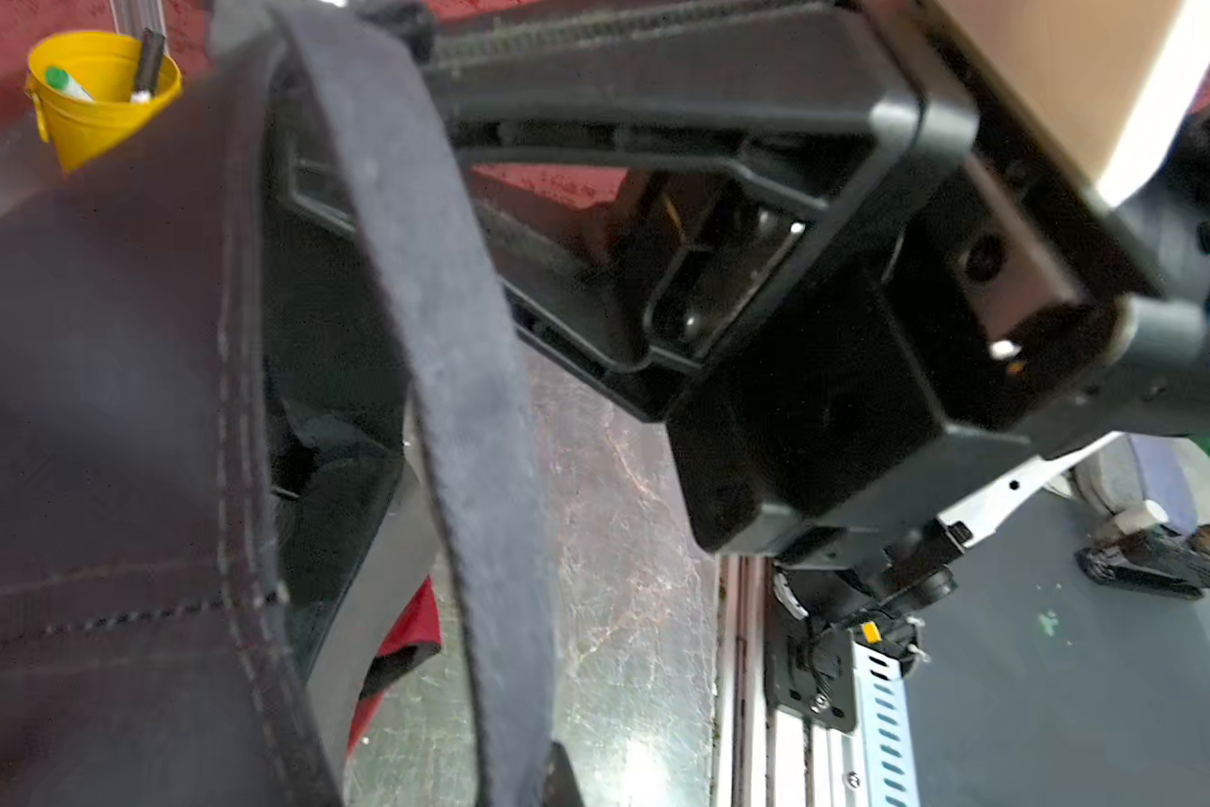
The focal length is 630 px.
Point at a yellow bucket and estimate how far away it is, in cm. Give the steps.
Position in the image: (99, 56)
Edges: (36, 121), (138, 53)
Apparent size = √((138 - 36)² + (121 - 53)²) = 123 px
Actual size ≈ 9.2 cm
Depth = focal length × actual size / apparent size = 630 × 9.2 / 123 = 47.1 cm
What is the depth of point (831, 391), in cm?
9.9
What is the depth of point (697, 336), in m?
0.109
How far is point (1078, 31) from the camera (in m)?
0.079
